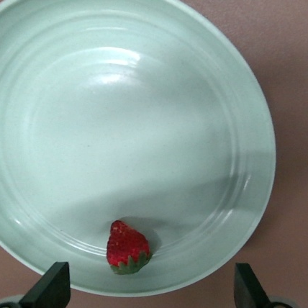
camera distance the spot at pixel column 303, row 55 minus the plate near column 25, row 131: -0.031 meters
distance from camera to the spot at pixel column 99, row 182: 0.193 meters
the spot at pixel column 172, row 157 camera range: 0.182 meters
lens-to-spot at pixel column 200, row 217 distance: 0.191 meters
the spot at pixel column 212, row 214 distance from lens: 0.188 meters
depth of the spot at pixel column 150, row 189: 0.190 meters
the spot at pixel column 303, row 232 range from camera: 0.192 meters
